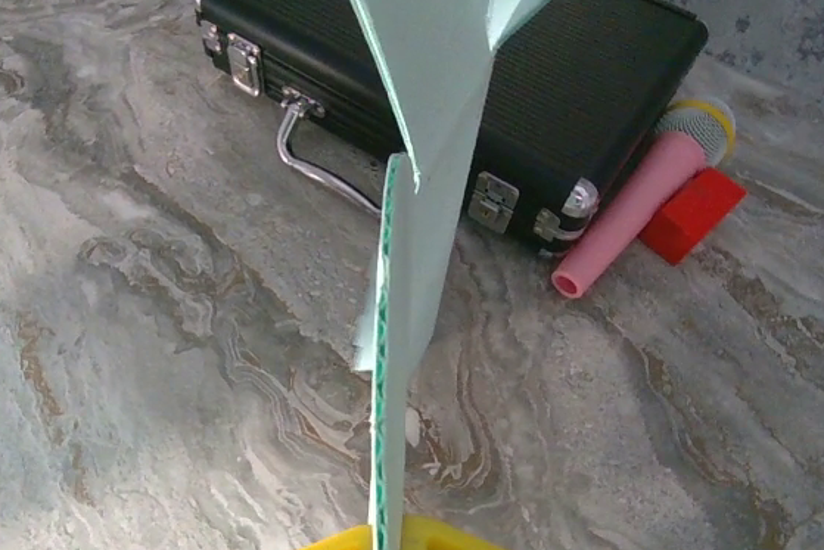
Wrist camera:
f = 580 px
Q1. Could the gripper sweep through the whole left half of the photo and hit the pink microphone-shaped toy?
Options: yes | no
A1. no

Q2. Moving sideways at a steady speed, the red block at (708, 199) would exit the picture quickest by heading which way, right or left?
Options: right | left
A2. right

